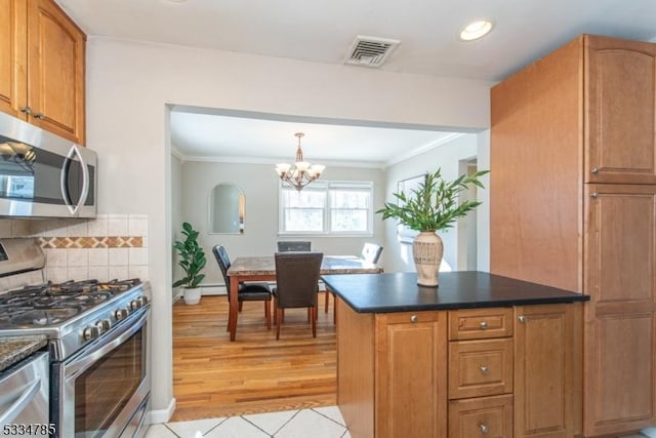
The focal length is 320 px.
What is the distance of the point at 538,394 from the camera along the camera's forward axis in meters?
1.63

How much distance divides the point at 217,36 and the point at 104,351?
1.75 meters

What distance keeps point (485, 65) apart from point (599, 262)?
4.72 ft

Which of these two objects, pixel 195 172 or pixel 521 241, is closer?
pixel 521 241

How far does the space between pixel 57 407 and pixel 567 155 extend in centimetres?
256

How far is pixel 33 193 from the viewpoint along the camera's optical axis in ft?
4.42

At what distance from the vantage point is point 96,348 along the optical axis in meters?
1.29

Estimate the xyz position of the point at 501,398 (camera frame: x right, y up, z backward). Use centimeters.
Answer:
(87, -90, -159)

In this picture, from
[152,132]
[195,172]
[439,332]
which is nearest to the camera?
[439,332]

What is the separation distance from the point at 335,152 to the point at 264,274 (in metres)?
2.60

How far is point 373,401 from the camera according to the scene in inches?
58.2

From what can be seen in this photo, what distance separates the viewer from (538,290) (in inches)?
70.6

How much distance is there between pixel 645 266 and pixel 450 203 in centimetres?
106

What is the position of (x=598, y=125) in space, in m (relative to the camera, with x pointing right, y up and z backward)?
(1.43, 0.49, -1.69)

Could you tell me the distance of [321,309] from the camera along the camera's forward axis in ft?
15.3

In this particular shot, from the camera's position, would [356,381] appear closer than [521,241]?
Yes

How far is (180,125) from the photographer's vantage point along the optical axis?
376 cm

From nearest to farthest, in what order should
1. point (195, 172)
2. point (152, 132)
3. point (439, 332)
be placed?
point (439, 332), point (152, 132), point (195, 172)

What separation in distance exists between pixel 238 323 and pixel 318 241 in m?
2.37

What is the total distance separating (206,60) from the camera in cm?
202

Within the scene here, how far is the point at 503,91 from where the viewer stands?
2.27m

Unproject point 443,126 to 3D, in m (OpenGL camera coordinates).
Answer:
(0.87, 0.69, -2.39)

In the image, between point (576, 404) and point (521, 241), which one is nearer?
point (576, 404)
